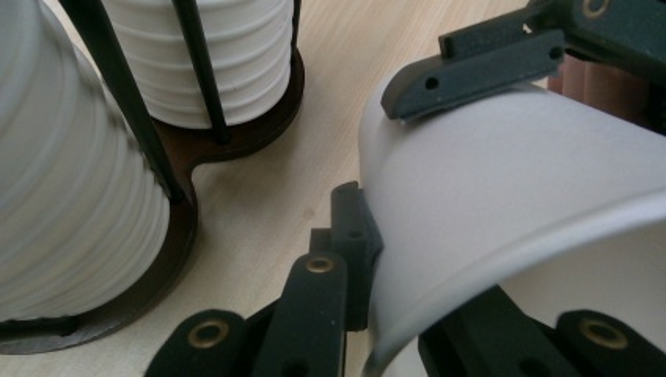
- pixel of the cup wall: (534,173)
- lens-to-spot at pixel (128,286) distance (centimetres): 14.0
